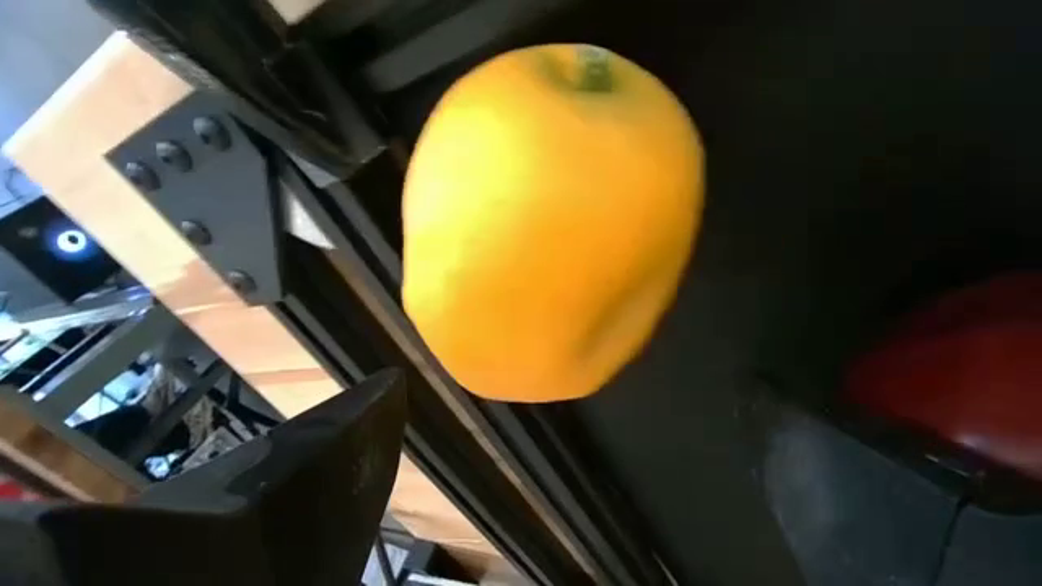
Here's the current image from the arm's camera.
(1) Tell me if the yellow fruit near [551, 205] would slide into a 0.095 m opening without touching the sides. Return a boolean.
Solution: True
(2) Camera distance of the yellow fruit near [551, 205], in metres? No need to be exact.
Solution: About 0.07 m.
